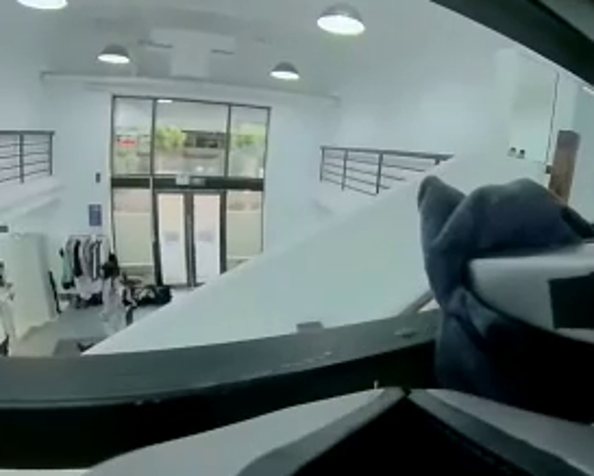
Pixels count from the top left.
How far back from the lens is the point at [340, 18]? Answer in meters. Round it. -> That's 2.95 meters.
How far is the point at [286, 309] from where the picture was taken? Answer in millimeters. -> Looks like 1765 millimeters.
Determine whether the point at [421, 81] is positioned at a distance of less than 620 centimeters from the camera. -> Yes.
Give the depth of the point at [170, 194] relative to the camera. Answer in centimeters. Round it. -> I'd say 751 centimeters.
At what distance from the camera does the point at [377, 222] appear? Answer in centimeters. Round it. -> Approximately 177 centimeters.
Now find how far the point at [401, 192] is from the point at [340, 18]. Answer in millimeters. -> About 2299 millimeters apart.
